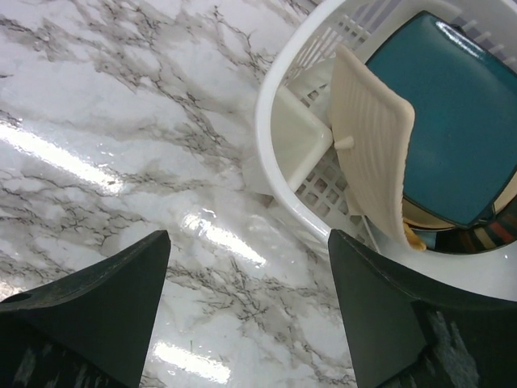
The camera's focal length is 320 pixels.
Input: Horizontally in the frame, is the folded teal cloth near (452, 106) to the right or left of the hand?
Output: right
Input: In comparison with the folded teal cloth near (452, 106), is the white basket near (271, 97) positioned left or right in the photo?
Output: left
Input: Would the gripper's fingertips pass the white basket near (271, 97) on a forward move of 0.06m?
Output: no
